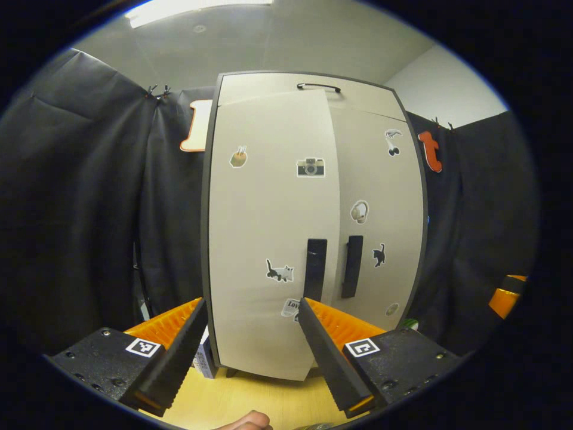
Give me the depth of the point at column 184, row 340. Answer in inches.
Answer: 3.0
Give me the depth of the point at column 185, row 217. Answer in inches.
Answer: 27.0
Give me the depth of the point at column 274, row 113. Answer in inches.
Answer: 13.2
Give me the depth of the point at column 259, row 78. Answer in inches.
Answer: 14.6
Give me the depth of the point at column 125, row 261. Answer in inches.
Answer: 20.2
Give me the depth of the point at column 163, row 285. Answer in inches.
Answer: 25.6
